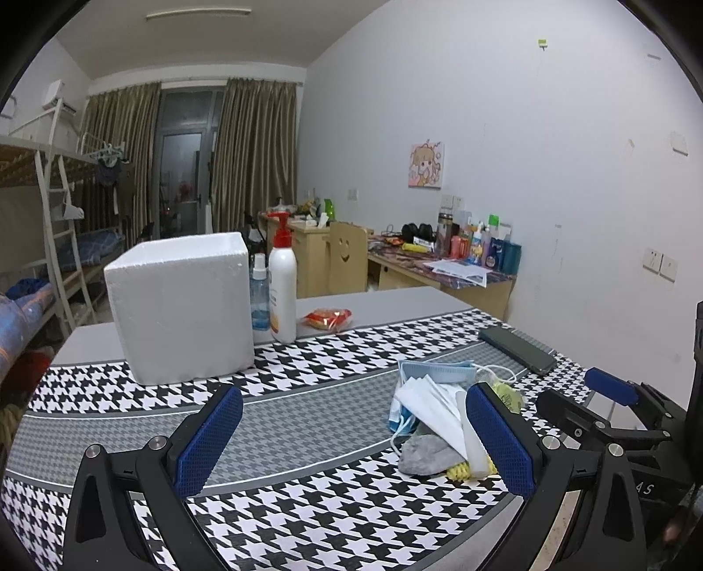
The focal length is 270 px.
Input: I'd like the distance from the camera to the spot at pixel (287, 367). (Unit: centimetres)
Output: 35.5cm
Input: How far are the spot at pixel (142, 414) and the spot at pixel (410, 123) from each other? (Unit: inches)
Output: 78.7in
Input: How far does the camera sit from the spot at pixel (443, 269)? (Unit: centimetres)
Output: 97.8cm
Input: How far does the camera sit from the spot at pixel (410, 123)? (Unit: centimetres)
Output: 152.4cm
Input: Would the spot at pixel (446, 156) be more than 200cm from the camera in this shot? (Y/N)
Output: N
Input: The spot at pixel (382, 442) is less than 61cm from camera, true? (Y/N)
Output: Y
